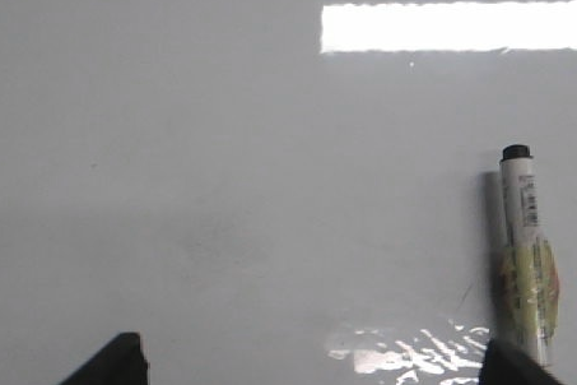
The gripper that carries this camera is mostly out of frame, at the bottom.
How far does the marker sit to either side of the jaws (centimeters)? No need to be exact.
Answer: 10 centimetres right
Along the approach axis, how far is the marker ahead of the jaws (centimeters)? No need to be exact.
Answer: 17 centimetres
